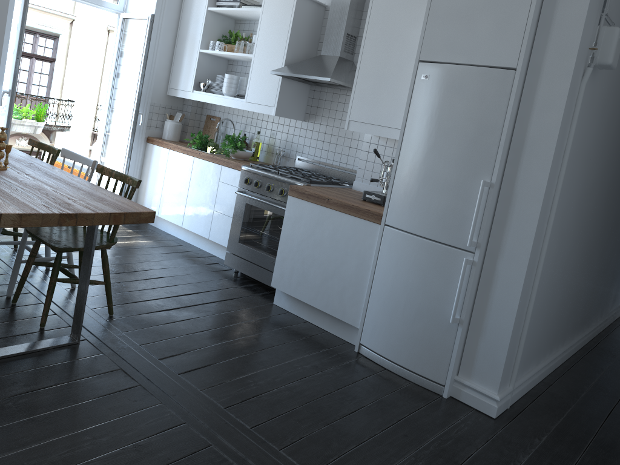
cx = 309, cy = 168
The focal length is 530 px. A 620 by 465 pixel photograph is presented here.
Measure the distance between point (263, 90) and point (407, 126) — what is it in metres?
1.80

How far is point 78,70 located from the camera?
1306 cm

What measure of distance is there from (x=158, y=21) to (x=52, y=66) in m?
8.87

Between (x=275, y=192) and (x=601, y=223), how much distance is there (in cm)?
243

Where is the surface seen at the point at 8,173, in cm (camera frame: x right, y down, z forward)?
(-174, 3, 307)

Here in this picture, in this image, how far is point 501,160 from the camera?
9.22 ft

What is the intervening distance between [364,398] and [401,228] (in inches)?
37.5

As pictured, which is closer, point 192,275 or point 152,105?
point 192,275

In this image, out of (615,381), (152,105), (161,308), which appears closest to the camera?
(161,308)

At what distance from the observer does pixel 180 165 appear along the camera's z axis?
507cm

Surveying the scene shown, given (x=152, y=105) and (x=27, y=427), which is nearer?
(x=27, y=427)

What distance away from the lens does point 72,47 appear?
42.2ft

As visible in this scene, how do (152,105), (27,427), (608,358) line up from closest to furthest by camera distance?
(27,427)
(608,358)
(152,105)

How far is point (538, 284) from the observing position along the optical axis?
2880mm

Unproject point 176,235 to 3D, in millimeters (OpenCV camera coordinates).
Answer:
(-1292, 642, 5161)

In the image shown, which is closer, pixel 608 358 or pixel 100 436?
pixel 100 436

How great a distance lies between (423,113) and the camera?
121 inches

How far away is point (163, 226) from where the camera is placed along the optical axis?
5.30m

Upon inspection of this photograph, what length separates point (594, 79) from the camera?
2.98 metres

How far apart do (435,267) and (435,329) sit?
34 centimetres

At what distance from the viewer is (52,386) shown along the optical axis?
231 cm

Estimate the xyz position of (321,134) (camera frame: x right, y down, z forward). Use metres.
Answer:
(0.10, -0.30, 4.65)

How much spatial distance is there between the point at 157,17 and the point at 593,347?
4861 mm
